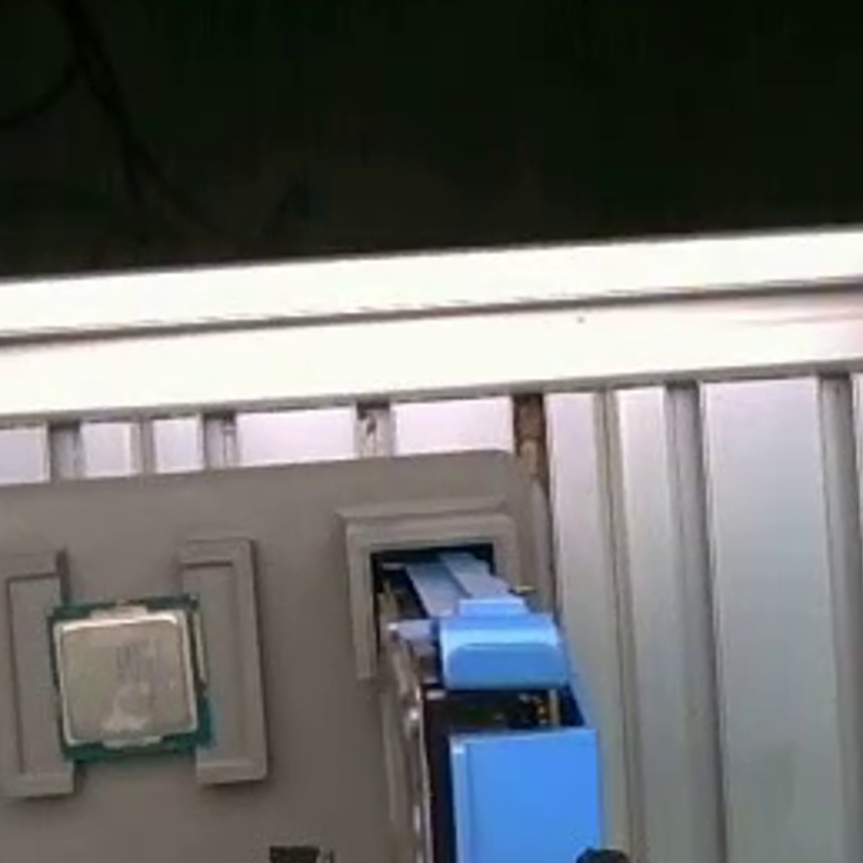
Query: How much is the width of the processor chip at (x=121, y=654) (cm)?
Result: roughly 3.4 cm
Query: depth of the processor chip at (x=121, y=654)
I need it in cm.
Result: roughly 31.7 cm
